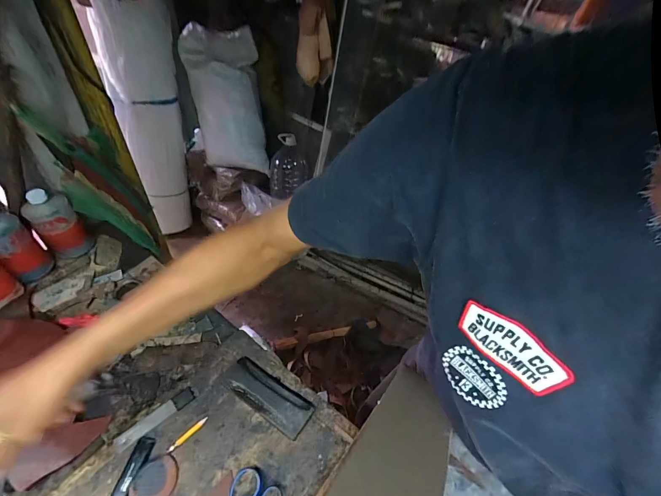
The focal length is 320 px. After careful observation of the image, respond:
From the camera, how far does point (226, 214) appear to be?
5.766 ft

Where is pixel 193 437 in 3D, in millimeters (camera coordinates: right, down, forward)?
(-200, 276, 461)

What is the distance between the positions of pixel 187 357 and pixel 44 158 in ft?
1.639

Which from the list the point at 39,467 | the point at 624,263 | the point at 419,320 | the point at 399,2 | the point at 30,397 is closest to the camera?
the point at 624,263

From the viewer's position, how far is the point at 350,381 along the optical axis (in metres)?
1.384

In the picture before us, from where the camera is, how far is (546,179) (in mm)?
182

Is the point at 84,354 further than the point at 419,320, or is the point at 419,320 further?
the point at 419,320

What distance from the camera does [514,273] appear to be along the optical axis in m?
0.215

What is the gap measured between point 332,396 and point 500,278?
126.7 cm

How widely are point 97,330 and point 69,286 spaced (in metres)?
0.427

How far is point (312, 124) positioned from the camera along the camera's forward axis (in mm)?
1540

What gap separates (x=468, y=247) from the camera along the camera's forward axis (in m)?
0.229

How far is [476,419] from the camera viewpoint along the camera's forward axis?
0.300 metres

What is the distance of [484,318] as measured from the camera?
0.245 metres

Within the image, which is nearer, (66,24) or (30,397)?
(30,397)

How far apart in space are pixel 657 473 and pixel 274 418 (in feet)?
1.346

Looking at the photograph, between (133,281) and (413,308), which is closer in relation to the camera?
(133,281)

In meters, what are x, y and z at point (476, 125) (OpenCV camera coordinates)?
(0.087, -0.072, 0.188)

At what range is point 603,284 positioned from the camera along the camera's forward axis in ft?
0.587

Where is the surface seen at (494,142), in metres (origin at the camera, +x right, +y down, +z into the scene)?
(0.098, -0.063, 0.188)

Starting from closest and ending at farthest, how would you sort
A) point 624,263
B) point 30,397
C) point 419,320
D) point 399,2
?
1. point 624,263
2. point 30,397
3. point 399,2
4. point 419,320

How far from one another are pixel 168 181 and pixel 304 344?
3.738 ft

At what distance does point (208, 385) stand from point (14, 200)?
50.8cm
